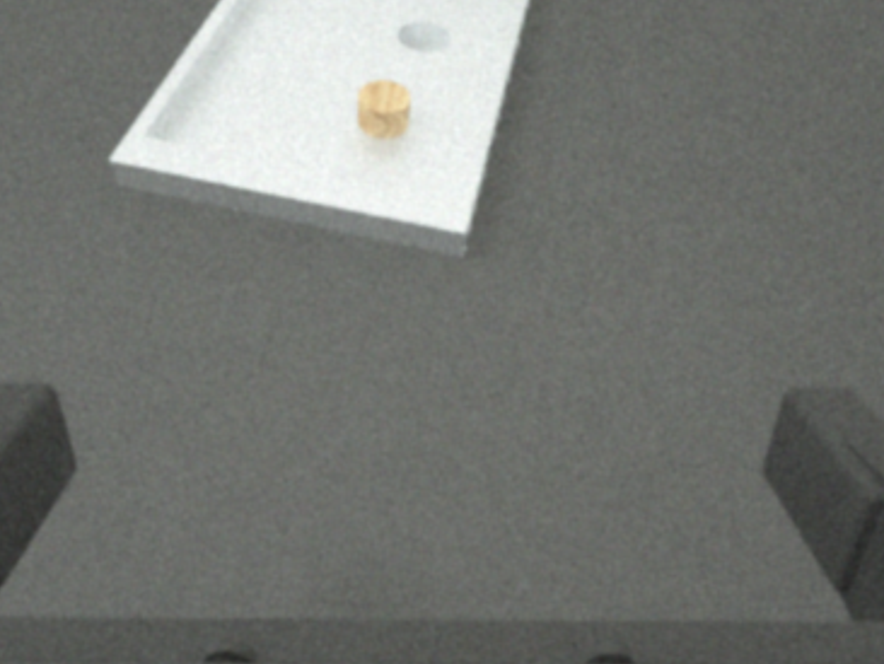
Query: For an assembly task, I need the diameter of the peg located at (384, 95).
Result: 1.6 centimeters
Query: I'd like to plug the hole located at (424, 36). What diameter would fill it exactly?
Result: 2.0 centimeters
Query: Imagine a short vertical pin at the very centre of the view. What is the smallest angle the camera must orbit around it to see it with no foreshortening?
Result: 51°
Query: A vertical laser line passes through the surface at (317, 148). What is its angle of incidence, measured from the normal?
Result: 0°
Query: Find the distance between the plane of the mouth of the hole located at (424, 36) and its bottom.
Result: 0.6 centimeters
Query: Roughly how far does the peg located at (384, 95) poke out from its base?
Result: 1.0 centimeters
